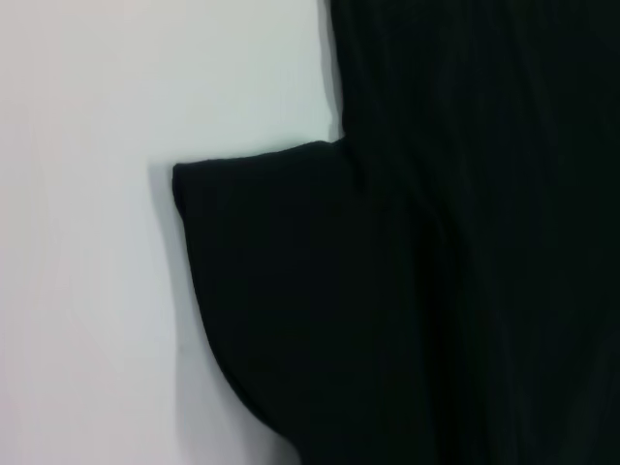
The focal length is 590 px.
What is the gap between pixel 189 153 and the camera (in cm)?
21.5

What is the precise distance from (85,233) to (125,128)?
42mm

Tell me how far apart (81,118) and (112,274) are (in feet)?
0.18

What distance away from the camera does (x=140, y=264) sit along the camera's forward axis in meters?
0.19

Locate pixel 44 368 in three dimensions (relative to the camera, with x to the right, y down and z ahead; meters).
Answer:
(-0.073, 0.037, 0.168)

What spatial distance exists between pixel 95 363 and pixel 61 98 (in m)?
0.09

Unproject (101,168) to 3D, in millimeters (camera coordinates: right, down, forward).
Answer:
(-67, -22, 196)

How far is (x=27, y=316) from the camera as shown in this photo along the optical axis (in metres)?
0.17

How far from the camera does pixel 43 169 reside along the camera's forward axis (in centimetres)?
18.6

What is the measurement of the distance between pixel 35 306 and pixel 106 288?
0.067 ft

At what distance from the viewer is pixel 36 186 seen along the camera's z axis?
0.18 metres

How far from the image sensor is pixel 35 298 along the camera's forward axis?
17.3 centimetres

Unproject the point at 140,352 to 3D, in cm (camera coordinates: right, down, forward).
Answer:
(-5.0, 3.6, 18.3)

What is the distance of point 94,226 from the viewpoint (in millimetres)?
188

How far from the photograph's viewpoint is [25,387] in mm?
164

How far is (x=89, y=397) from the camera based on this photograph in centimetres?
17.1
